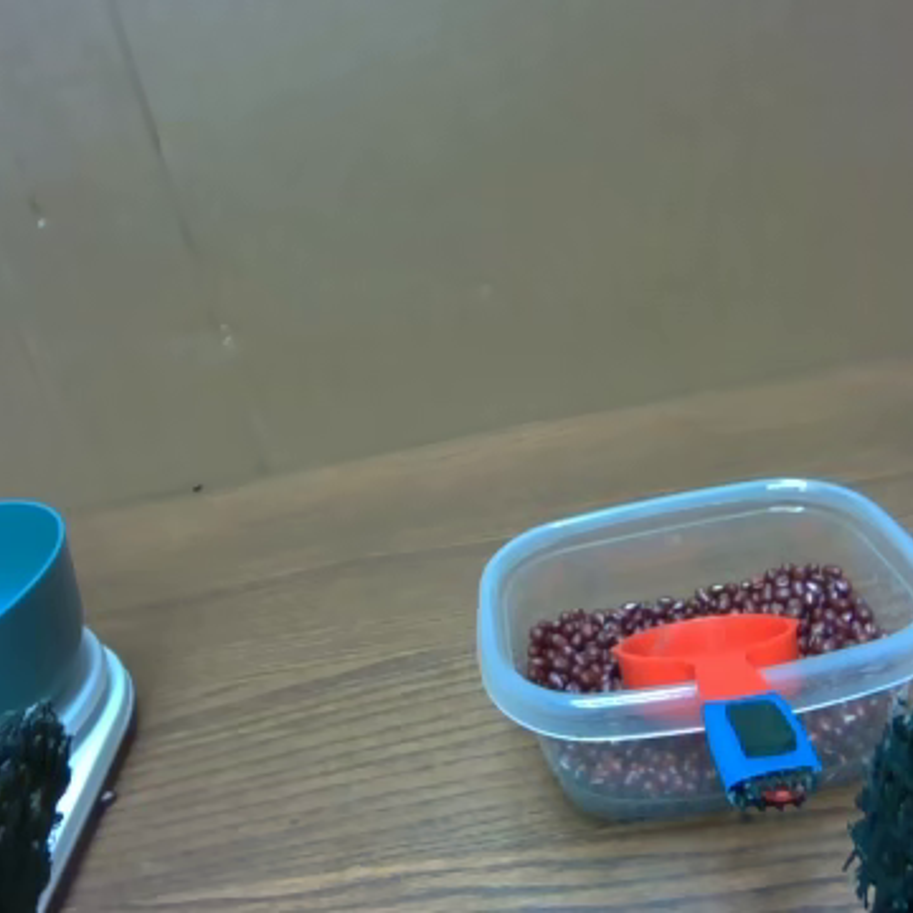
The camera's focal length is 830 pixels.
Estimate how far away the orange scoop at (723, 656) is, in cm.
28.1
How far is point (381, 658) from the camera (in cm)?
41.6
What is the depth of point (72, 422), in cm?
63.2
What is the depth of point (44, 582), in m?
0.340
